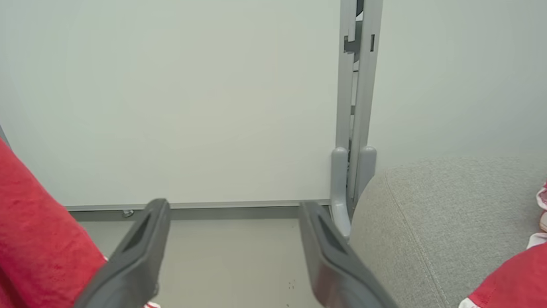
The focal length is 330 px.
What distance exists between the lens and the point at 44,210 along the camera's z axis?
0.583 ft

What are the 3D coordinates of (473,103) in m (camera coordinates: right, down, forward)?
(0.450, -0.111, 0.821)

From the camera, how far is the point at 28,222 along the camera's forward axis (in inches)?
6.60

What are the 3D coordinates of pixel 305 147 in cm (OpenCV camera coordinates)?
(8.2, -1.5, 87.6)

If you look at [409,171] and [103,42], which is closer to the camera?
[409,171]

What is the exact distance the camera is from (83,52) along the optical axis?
0.77m

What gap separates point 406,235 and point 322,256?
15.34 inches

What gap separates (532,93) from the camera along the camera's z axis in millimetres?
808

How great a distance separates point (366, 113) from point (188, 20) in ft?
1.55

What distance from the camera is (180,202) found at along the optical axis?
3.132 ft

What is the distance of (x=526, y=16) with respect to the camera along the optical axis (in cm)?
74.1

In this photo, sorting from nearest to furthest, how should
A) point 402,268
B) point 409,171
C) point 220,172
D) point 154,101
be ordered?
point 402,268
point 409,171
point 154,101
point 220,172

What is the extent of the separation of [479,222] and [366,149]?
46.8cm

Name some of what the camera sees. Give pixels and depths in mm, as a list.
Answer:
- seat (415, 243): 415 mm

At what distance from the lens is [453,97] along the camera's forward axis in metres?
0.81

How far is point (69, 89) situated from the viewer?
2.649 feet

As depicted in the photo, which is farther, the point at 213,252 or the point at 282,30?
the point at 213,252

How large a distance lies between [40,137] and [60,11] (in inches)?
14.60
